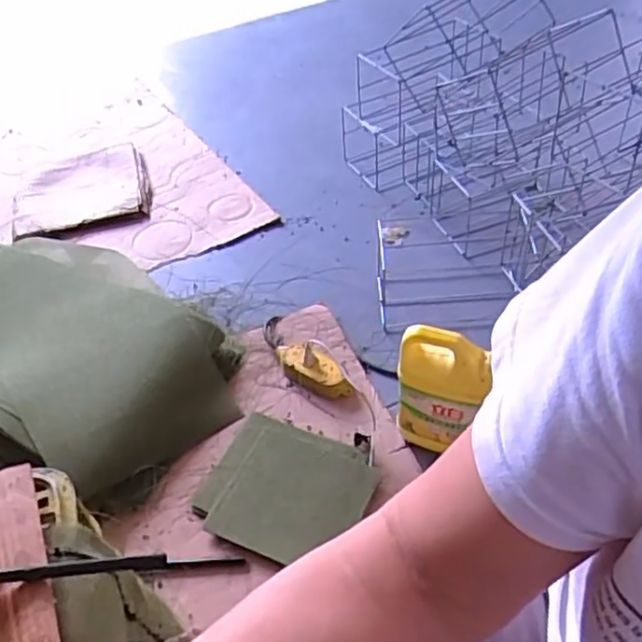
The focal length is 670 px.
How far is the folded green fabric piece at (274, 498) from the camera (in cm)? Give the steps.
Edge pixels: (218, 462), (357, 522)
Physical size ≈ 21.5 cm
Size in pixels = √((357 - 218)² + (522 - 462)²) = 151 px
Distance = focal length × physical size / size in pixels = 670 × 21.5 / 151 = 95.4 cm
